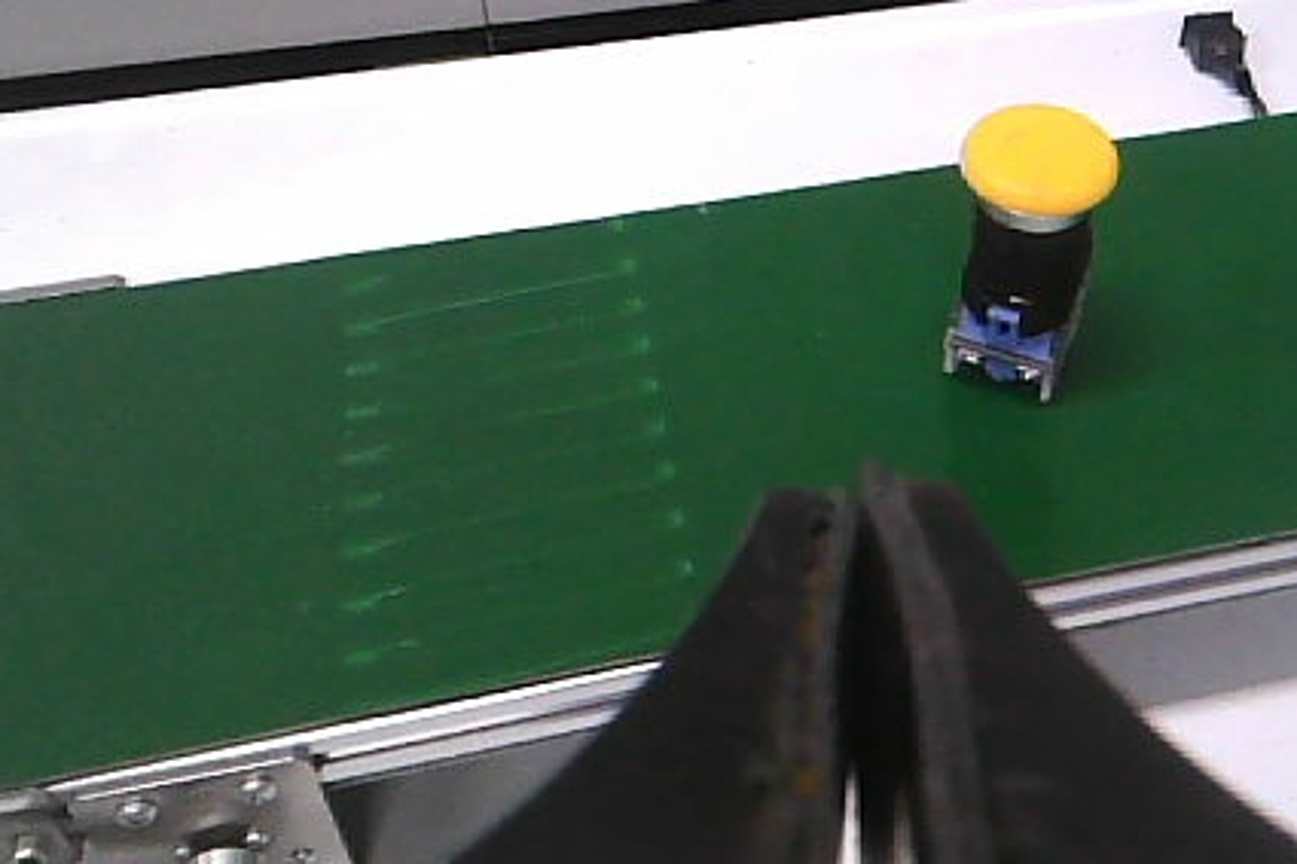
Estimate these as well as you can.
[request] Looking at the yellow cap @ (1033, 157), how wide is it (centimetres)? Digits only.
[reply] 3.5
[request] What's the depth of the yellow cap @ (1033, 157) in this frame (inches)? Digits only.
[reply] 13.4
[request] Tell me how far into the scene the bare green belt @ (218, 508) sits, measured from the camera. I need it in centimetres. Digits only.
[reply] 37.0
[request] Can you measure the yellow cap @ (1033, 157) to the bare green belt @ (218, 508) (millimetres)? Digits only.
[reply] 216
